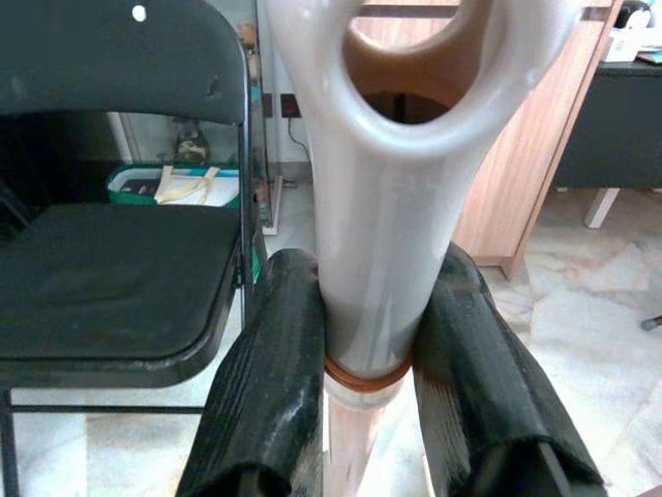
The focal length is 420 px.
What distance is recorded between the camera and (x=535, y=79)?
0.07 m

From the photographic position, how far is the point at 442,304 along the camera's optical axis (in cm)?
8.0

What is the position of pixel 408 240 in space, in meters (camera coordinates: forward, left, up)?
(0.062, -0.011, 0.001)

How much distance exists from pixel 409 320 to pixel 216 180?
1.17m

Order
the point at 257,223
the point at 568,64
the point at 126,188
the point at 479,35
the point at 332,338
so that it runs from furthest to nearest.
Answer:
the point at 126,188
the point at 568,64
the point at 257,223
the point at 332,338
the point at 479,35

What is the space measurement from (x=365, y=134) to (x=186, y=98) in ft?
2.13

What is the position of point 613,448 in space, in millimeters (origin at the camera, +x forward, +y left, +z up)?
(866, -573, -414)

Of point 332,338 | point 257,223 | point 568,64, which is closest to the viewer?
point 332,338

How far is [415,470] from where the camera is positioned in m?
0.82

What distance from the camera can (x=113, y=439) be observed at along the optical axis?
86.8cm

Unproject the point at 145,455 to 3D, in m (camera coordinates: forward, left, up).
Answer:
(0.846, 0.379, -0.418)

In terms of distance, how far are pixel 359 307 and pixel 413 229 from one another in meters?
0.02

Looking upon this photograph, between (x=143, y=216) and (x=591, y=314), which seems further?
(x=591, y=314)

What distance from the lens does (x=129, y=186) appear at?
3.777ft

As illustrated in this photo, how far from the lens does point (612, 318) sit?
3.746ft

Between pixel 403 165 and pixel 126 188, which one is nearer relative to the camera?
pixel 403 165

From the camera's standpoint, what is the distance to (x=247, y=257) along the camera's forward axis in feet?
2.29

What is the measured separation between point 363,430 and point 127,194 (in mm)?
1075

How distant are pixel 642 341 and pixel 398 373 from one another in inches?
50.14

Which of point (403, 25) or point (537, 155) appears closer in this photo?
point (403, 25)

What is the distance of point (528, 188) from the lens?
1.05 metres

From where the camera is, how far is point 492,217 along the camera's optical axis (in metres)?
1.11

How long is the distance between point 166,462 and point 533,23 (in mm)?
974
